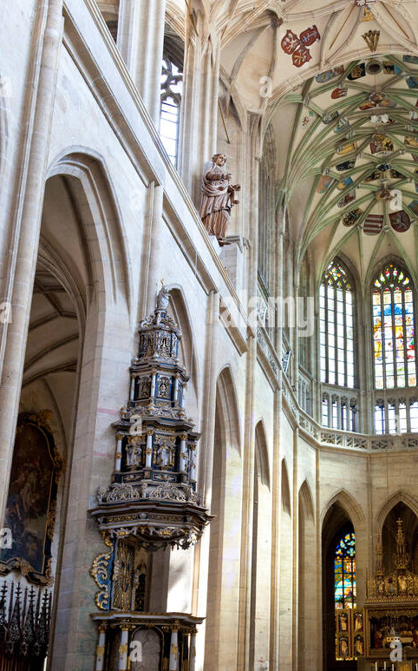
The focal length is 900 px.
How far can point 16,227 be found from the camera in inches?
357

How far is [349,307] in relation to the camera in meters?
34.8

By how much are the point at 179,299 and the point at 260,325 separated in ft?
24.1

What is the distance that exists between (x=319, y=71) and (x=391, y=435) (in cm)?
1412

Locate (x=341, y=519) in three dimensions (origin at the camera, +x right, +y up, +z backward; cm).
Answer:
(496, -690, -3346)

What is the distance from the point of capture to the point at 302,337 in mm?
32231

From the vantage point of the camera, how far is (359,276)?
115 ft

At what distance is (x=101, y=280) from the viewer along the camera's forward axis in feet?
42.1

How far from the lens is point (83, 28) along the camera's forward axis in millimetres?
11393

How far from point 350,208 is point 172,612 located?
23.2 meters

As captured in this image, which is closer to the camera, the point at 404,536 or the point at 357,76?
the point at 357,76

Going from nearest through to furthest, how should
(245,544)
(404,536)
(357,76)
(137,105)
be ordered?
1. (137,105)
2. (245,544)
3. (357,76)
4. (404,536)

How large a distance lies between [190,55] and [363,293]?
17.7m

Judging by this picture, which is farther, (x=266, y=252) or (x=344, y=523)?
(x=344, y=523)

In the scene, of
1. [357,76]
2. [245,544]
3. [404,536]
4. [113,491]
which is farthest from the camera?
[404,536]

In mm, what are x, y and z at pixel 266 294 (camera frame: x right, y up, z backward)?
(1631, 1145, -25367)

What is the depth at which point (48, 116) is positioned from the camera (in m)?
9.87

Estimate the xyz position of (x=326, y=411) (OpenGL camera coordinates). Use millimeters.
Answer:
(4286, -2750, -32616)

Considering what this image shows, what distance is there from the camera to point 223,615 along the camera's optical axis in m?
18.6

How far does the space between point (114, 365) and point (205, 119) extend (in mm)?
7886

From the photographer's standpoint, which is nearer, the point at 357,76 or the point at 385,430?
the point at 357,76

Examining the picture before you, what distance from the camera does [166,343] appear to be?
12.7 meters

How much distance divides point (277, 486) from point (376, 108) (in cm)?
1175
